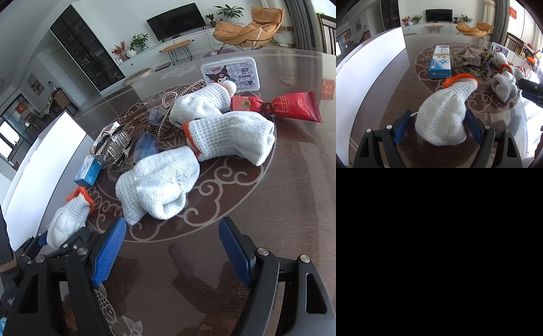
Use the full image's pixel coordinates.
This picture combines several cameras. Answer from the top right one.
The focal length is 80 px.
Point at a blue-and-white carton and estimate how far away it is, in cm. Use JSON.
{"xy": [440, 61], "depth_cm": 17.1}
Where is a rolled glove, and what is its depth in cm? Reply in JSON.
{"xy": [443, 113], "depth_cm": 8.8}
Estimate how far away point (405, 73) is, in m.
0.19
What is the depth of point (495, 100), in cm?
14.0
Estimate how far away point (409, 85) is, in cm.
16.8
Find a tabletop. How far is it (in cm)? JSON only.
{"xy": [394, 90], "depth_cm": 15.9}
